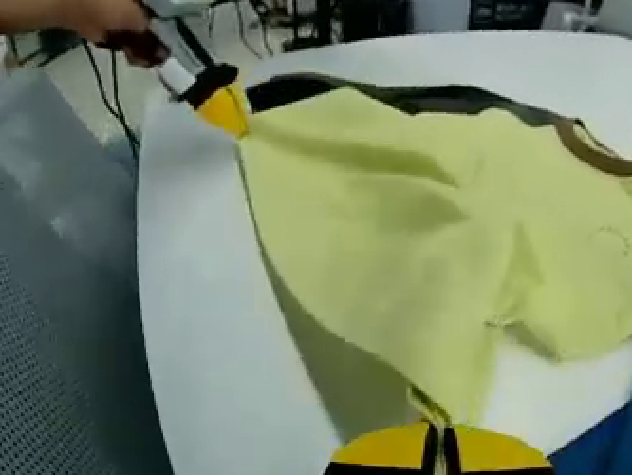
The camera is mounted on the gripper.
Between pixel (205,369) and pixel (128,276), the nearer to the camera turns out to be pixel (205,369).
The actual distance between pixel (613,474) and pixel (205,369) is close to 209 mm.
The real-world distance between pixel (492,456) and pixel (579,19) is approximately 2490 mm.
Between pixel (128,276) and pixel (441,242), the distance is 220 mm.
